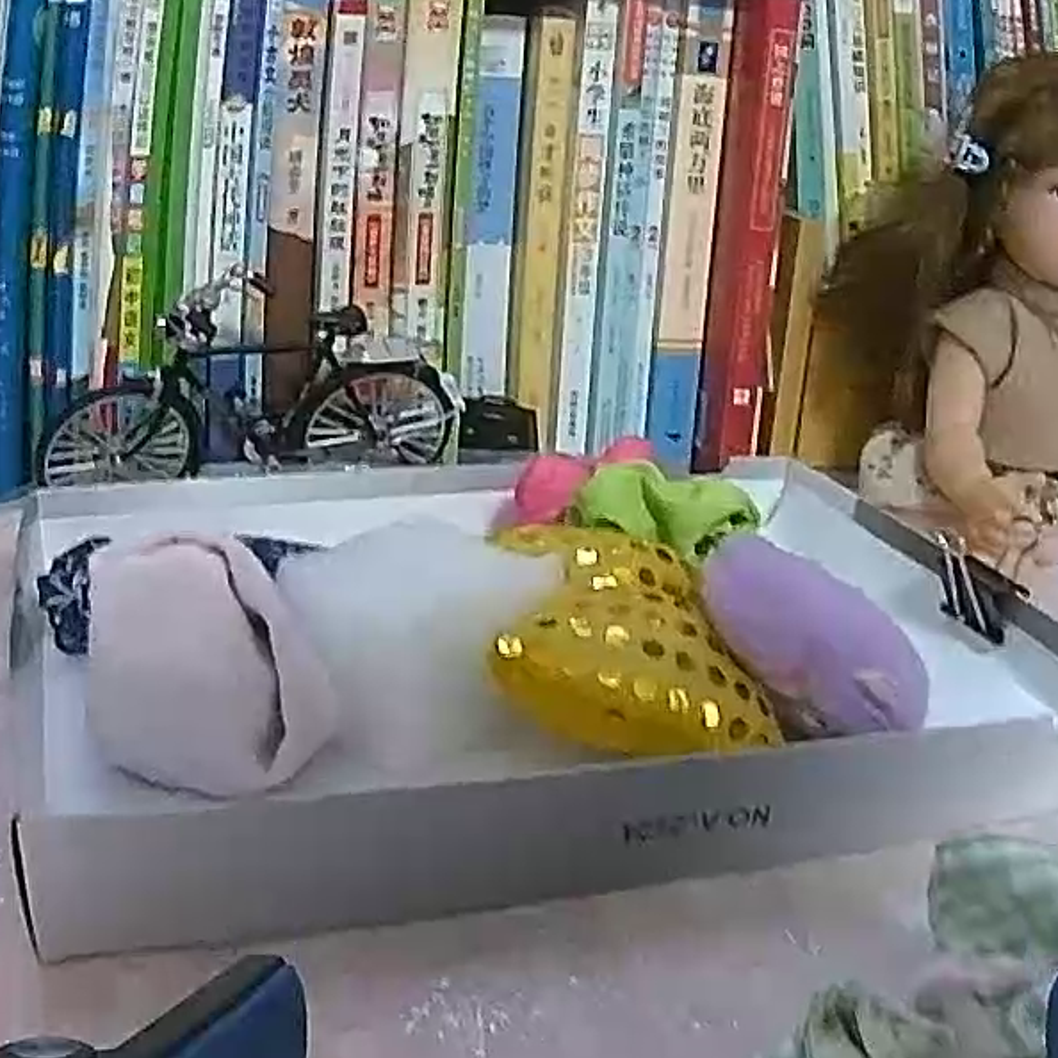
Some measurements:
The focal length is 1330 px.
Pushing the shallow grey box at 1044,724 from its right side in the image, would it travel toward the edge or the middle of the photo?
the middle
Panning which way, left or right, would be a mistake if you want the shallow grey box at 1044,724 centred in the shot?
left
